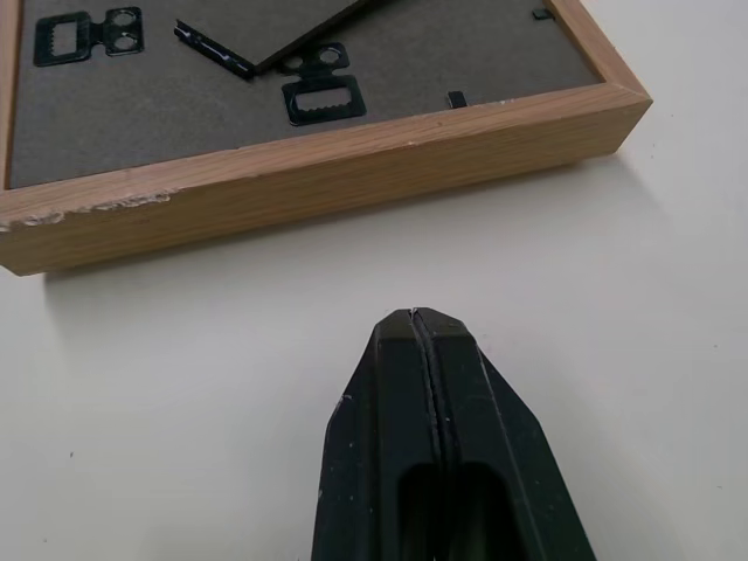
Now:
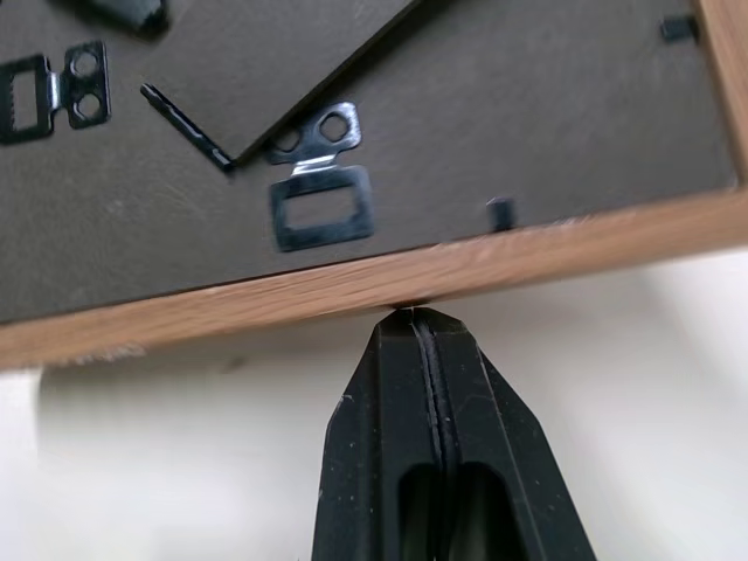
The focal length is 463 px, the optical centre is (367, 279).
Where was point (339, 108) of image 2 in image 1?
moved
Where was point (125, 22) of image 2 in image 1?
out of view
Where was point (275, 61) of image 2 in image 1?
out of view
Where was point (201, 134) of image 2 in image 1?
moved
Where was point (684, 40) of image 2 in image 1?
moved
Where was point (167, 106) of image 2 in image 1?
moved
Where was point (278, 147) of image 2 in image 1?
moved
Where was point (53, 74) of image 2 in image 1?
moved
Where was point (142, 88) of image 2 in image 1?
moved
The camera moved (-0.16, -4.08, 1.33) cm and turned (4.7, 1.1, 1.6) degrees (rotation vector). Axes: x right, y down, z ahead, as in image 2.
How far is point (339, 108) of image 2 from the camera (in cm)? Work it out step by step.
Same point in image 1: it moved, so can't triangulate
Estimated depth ≈ 9.9 cm
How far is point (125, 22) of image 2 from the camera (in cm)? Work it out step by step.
Same point in image 1: out of view, so can't triangulate
Estimated depth ≈ 11.3 cm
